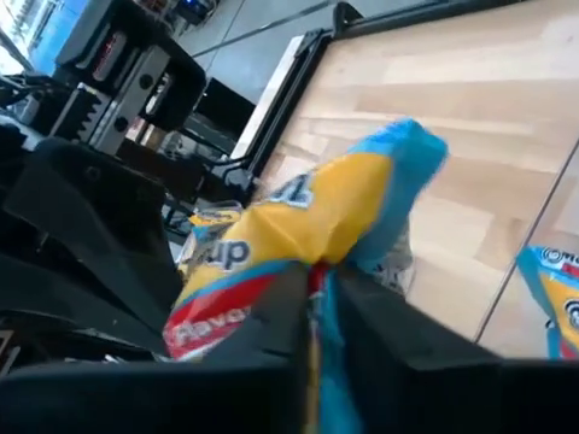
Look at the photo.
I want to know how far the surface at (533, 198) is from the surface at (167, 152). (in centimeters) Digits only.
Answer: 54.5
Depth reading at the surface at (191, 84) in centimeters? Digits only.
Answer: 18.4
Distance to the surface at (167, 152) exceeds distance to the surface at (229, 400) by how much in centimeters? Digits only.
Answer: 63.7
Tell me how far into the scene the surface at (533, 198) sits, measured from the camera. (in centimeters) Digits only.
Answer: 34.1
What is the distance between the surface at (544, 309) and the surface at (165, 285), measured point to point in centimeters? Digits only.
Answer: 21.1
Measured from the camera, is the surface at (499, 142) farther than the surface at (544, 309)? True or false?
Answer: true
Tell me how far it is between the surface at (229, 400) and the surface at (191, 84). (in centimeters) Digits only.
Answer: 17.3
From where this photo was taken, how far away is the surface at (165, 285) in centimeters? Digits only.
Answer: 13.2
